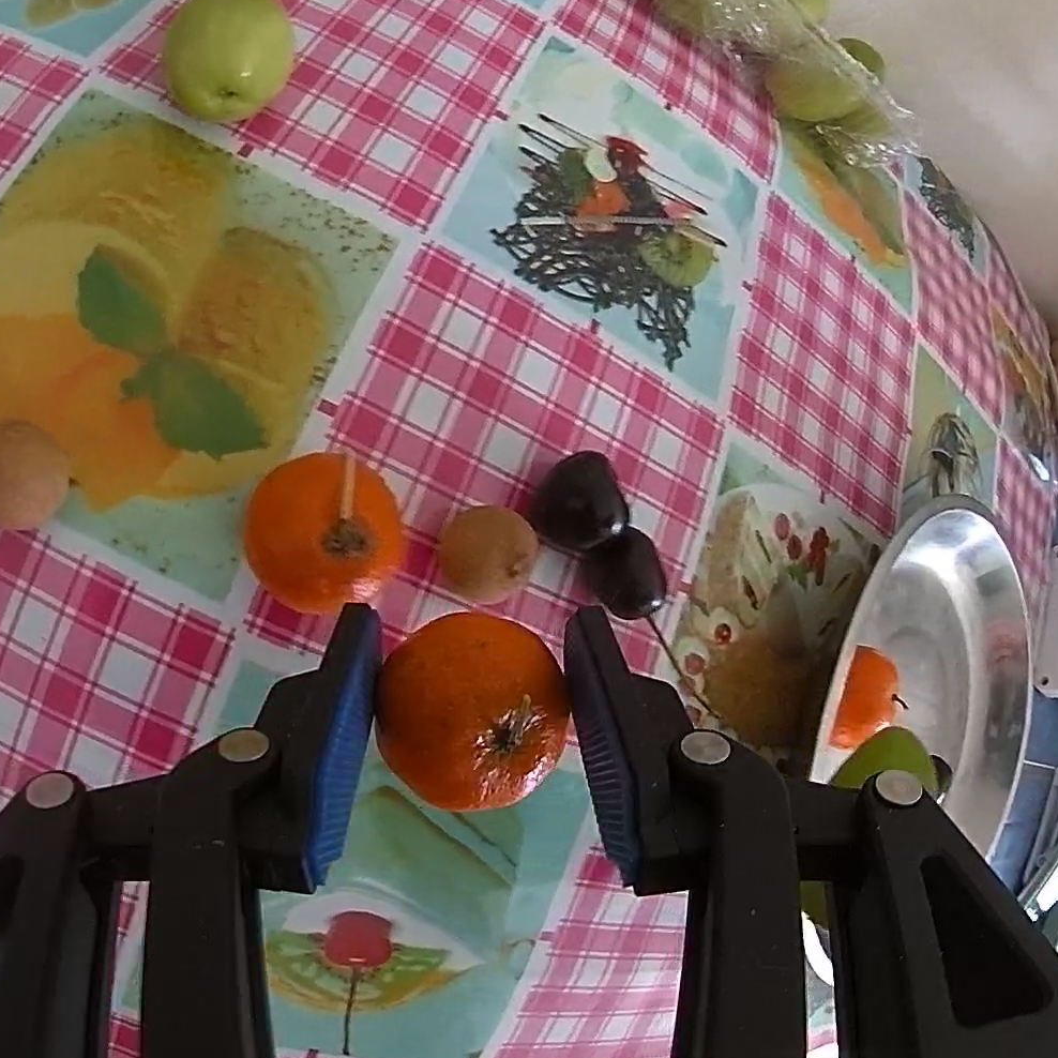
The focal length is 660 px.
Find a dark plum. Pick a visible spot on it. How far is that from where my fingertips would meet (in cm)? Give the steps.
Where the fingertips would meet: at (464, 620), depth ≈ 13.1 cm
Dark plum: at (582, 504), depth ≈ 17.3 cm
Forward = object depth - fingertip depth = 17.3 - 13.1 = 4.2 cm
Right of the fingertips ≈ 3.1 cm
Down from the fingertips ≈ -2.0 cm
Straight-line distance = √(forward² + right² + down²) = √(4.2² + 3.1² + (-2.0)²) = 5.6 cm
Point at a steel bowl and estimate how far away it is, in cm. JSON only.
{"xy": [945, 595], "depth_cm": 27.2}
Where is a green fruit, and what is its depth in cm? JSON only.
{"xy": [230, 35], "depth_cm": 14.5}
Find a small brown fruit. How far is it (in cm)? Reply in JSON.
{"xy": [11, 470], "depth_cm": 12.1}
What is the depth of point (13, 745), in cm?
12.4
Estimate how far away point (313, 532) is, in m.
0.135
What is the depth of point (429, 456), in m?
0.182
